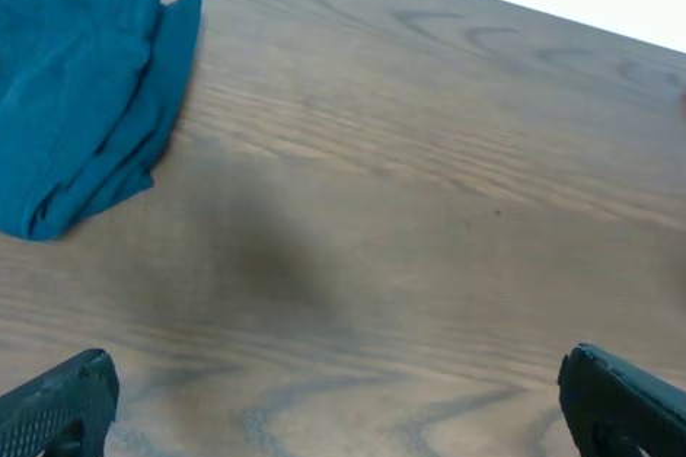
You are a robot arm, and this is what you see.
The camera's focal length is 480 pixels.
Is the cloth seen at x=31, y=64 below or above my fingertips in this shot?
above
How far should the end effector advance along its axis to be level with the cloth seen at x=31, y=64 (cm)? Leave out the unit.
30.2
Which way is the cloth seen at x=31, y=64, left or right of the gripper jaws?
left
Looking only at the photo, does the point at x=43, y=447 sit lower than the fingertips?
yes
